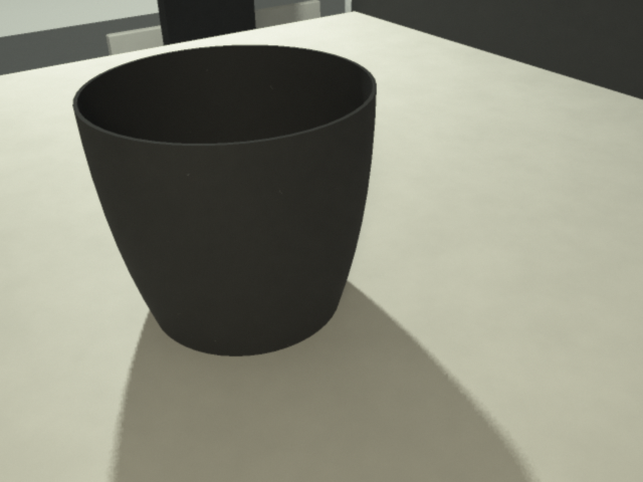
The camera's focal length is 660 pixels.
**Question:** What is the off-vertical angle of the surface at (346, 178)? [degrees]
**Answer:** 3°

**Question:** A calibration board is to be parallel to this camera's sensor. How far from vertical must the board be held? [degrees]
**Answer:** 32°

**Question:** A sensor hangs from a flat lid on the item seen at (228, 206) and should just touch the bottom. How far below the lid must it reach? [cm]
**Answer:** 17 cm

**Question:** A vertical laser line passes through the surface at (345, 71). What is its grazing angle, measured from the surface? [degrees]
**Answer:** 1°

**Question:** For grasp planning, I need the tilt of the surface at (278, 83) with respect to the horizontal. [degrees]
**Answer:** 87°

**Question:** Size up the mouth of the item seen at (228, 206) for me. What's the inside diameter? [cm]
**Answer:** 20 cm

